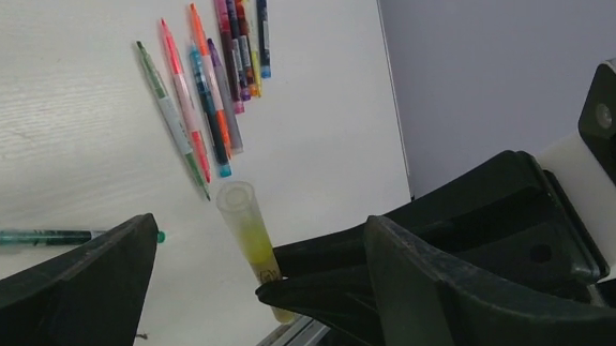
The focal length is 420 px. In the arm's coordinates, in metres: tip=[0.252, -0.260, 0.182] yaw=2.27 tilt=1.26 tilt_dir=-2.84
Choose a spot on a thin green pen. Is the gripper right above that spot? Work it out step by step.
Thin green pen: pixel (167, 107)
Spot straight below the gripper: (247, 223)
Gap right in the image ≈ 0.074 m, ignoring height (the point only appears left of the landing spot because of the viewpoint)
Gap up in the image ≈ 0.102 m
Image right, in the arm's axes = (cos(yaw), sin(yaw)) = (cos(2.27), sin(2.27)) = (-0.644, 0.765)
Image up, in the arm's axes = (-sin(yaw), cos(yaw)) = (-0.765, -0.644)
Move = gap right × image right + gap up × image up = 0.074 × (-0.644, 0.765) + 0.102 × (-0.765, -0.644) = (-0.126, -0.009) m
Goal = tip + move = (0.252, -0.260) + (-0.126, -0.009) = (0.126, -0.269) m
Distance to move = √((-0.126)² + (-0.009)²) = 0.126 m
Lined up (within 0.02 m)? 0.126 ≥ 0.02, so no
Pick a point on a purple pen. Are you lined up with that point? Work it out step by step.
Purple pen: pixel (236, 139)
Spot straight below the gripper: (247, 223)
Gap right in the image ≈ 0.151 m, ignoring height (the point only appears left of the landing spot because of the viewpoint)
Gap up in the image ≈ 0.093 m
Image right, in the arm's axes = (cos(yaw), sin(yaw)) = (cos(2.27), sin(2.27)) = (-0.644, 0.765)
Image up, in the arm's axes = (-sin(yaw), cos(yaw)) = (-0.765, -0.644)
Move = gap right × image right + gap up × image up = 0.151 × (-0.644, 0.765) + 0.093 × (-0.765, -0.644) = (-0.168, 0.056) m
Goal = tip + move = (0.252, -0.260) + (-0.168, 0.056) = (0.084, -0.204) m
Distance to move = √((-0.168)² + 0.056²) = 0.177 m
Lined up (within 0.02 m)? 0.177 ≥ 0.02, so no
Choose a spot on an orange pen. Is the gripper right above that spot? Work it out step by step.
Orange pen: pixel (198, 31)
Spot straight below the gripper: (247, 223)
Gap right in the image ≈ 0.100 m, ignoring height (the point only appears left of the landing spot because of the viewpoint)
Gap up in the image ≈ 0.178 m
Image right, in the arm's axes = (cos(yaw), sin(yaw)) = (cos(2.27), sin(2.27)) = (-0.644, 0.765)
Image up, in the arm's axes = (-sin(yaw), cos(yaw)) = (-0.765, -0.644)
Move = gap right × image right + gap up × image up = 0.100 × (-0.644, 0.765) + 0.178 × (-0.765, -0.644) = (-0.201, -0.038) m
Goal = tip + move = (0.252, -0.260) + (-0.201, -0.038) = (0.051, -0.298) m
Distance to move = √((-0.201)² + (-0.038)²) = 0.205 m
Lined up (within 0.02 m)? 0.205 ≥ 0.02, so no
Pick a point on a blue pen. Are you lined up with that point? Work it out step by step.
Blue pen: pixel (195, 59)
Spot straight below the gripper: (247, 223)
Gap right in the image ≈ 0.099 m, ignoring height (the point only appears left of the landing spot because of the viewpoint)
Gap up in the image ≈ 0.152 m
Image right, in the arm's axes = (cos(yaw), sin(yaw)) = (cos(2.27), sin(2.27)) = (-0.644, 0.765)
Image up, in the arm's axes = (-sin(yaw), cos(yaw)) = (-0.765, -0.644)
Move = gap right × image right + gap up × image up = 0.099 × (-0.644, 0.765) + 0.152 × (-0.765, -0.644) = (-0.180, -0.022) m
Goal = tip + move = (0.252, -0.260) + (-0.180, -0.022) = (0.072, -0.282) m
Distance to move = √((-0.180)² + (-0.022)²) = 0.181 m
Lined up (within 0.02 m)? 0.181 ≥ 0.02, so no
